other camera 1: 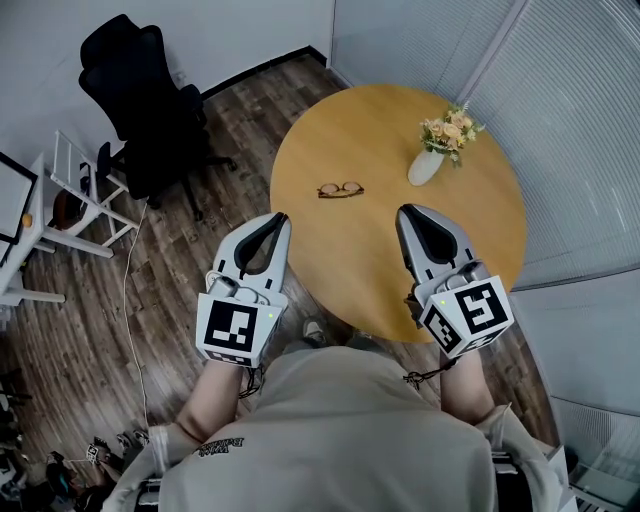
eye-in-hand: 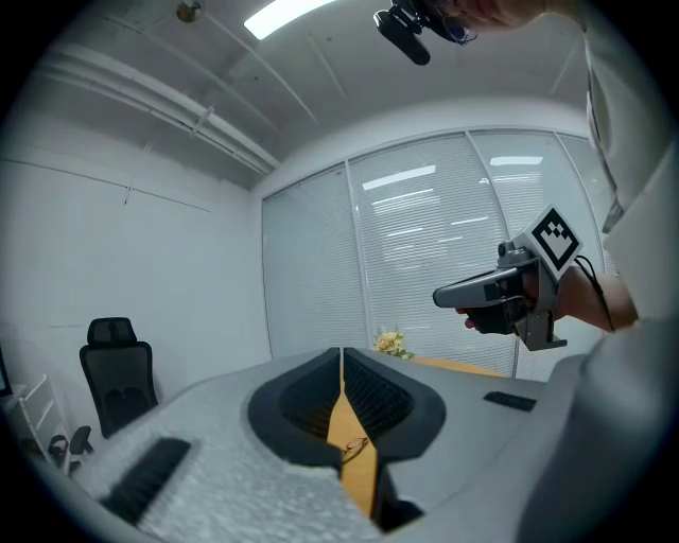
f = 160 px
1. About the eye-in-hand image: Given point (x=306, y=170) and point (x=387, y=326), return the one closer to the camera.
Point (x=387, y=326)
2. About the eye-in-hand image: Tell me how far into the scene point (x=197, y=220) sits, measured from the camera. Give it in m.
1.26 m
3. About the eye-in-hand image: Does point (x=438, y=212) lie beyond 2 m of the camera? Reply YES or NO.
NO
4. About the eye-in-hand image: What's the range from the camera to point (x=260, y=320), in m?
1.59 m
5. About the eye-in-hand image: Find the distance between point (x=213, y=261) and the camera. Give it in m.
1.37 m
